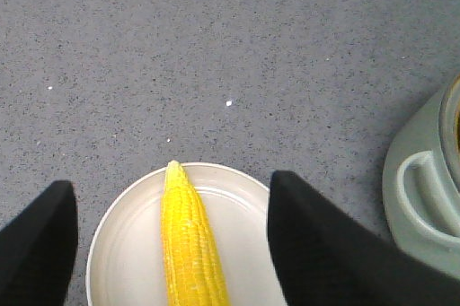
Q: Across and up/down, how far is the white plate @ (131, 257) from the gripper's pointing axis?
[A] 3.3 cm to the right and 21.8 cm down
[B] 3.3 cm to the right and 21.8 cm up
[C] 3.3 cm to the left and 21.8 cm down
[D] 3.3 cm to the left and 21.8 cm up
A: C
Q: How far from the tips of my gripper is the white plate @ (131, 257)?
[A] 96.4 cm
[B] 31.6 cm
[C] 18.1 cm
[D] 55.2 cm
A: B
